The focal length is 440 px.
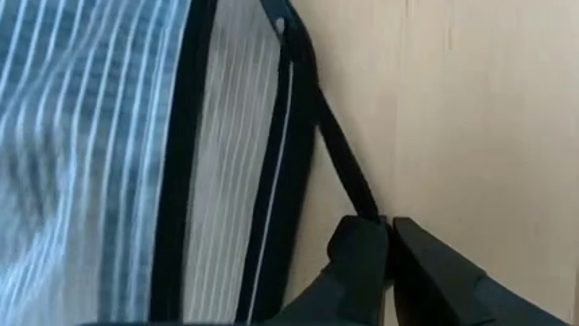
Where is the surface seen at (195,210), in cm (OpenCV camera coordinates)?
(-2.4, 1.2, 11.6)

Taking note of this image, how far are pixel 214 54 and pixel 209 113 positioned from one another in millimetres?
15

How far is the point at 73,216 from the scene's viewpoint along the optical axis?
11.9 centimetres

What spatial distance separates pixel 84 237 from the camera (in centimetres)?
11.9

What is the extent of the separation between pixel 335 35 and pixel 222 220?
55 millimetres

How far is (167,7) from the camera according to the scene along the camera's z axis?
11.4cm

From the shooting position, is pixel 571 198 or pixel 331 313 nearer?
pixel 331 313

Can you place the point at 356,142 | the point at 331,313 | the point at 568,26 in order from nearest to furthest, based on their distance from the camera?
1. the point at 331,313
2. the point at 568,26
3. the point at 356,142

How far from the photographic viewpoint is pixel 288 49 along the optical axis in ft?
0.353

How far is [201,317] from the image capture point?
0.385ft

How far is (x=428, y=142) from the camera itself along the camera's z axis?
99 millimetres

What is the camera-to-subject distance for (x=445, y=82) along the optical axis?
96mm

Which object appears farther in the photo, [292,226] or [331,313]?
[292,226]

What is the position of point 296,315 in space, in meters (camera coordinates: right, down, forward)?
(0.001, 0.021, 0.061)

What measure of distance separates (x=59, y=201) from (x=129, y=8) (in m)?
0.053

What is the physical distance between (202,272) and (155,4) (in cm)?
7.0

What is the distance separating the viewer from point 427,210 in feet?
0.323

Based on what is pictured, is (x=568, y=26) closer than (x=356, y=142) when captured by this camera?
Yes

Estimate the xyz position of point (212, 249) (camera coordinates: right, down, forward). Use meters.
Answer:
(-0.020, 0.023, 0.116)

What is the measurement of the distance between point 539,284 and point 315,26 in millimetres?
79

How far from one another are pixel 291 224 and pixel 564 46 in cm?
7.2

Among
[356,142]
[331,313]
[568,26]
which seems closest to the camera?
[331,313]

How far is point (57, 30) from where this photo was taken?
0.391ft
